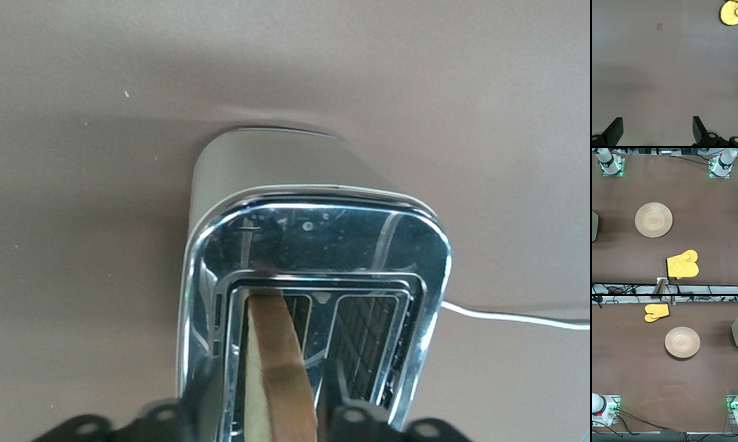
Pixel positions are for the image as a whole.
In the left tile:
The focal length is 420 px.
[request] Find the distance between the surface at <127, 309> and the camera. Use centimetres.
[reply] Approx. 41.4 centimetres
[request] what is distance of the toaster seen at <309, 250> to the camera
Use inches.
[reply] Approx. 8.6 inches
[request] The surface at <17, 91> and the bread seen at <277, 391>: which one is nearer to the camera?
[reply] The bread seen at <277, 391>
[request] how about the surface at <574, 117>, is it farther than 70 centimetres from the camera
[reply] No
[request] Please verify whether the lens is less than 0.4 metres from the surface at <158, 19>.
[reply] Yes
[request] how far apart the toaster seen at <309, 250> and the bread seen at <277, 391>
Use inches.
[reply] Approx. 2.8 inches
